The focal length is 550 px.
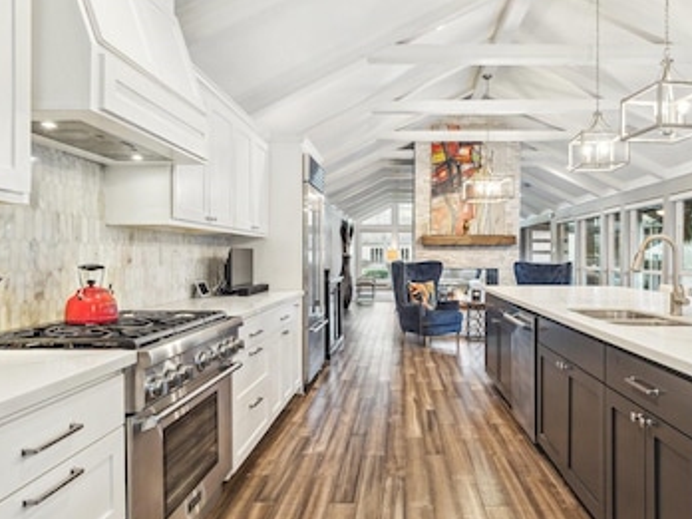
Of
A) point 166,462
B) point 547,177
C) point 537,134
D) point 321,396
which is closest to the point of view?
point 166,462

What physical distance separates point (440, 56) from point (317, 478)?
3.78 meters

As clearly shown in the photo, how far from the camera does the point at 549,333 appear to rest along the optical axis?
284 cm

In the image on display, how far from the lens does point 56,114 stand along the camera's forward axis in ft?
6.10

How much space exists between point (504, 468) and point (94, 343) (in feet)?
7.25

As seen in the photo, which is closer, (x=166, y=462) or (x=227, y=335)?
(x=166, y=462)

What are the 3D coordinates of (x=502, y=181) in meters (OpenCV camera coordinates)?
(2.11, -1.03, 7.21)

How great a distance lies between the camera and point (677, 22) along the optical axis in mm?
4476

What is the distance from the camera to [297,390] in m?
4.51

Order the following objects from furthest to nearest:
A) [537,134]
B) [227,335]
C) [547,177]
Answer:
[547,177], [537,134], [227,335]

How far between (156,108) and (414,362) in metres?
4.52

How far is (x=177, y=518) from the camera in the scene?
80.9 inches

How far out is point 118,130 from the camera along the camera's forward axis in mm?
2069

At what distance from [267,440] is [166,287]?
1182 millimetres

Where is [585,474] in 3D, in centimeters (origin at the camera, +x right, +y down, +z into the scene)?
(106, 95, 229)

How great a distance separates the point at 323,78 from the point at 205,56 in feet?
4.09

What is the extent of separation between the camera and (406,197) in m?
16.4

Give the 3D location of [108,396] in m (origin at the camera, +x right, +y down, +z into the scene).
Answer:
(-0.68, 0.40, 1.63)

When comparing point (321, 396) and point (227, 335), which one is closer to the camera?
point (227, 335)

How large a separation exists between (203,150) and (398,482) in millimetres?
1937

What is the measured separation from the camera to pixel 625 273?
28.6ft

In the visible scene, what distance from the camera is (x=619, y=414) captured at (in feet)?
6.28

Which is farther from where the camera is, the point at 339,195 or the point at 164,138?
the point at 339,195
